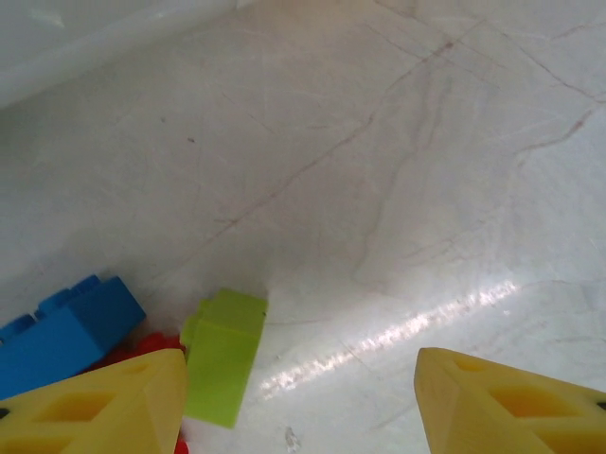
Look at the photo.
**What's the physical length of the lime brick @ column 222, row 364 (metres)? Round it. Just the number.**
0.04

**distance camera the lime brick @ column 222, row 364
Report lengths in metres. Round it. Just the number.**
0.11

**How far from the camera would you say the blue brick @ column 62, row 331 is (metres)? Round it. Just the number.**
0.11

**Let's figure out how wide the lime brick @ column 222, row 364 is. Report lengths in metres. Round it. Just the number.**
0.02

